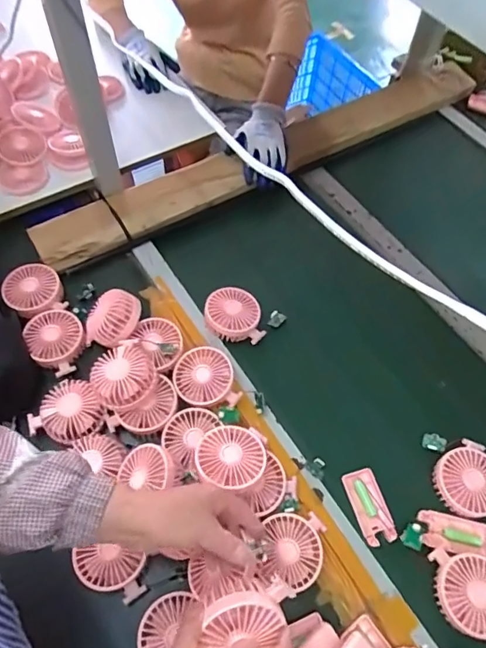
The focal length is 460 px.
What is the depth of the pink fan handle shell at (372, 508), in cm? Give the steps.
Edge pixels: (350, 472), (379, 545)
True size ≈ 10.8 cm
Size in the image = √((379 − 350)² + (545 − 472)²) = 79 px
Depth = focal length × true size / size in the image = 460 × 10.8 / 79 = 62.9 cm
